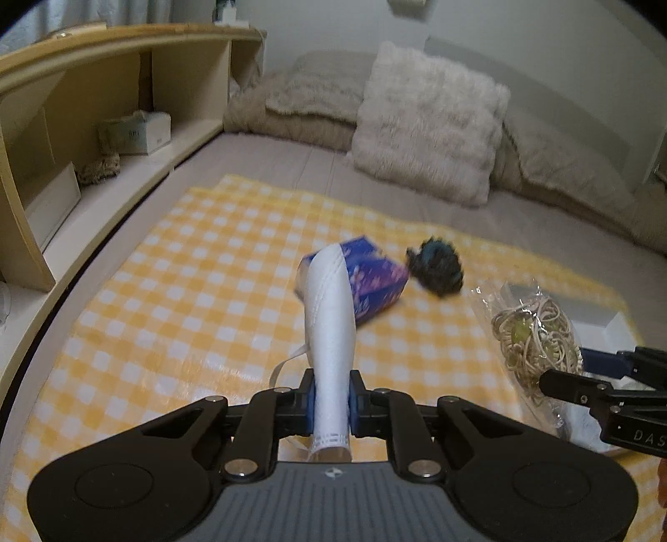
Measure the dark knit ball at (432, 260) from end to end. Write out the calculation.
Real span ≈ 9.2 cm
Edges: (423, 241), (449, 295)
Span in the image = √((449 - 423)² + (295 - 241)²) = 60 px
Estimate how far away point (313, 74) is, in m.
0.68
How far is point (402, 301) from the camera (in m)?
0.43
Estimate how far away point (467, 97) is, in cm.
56.7
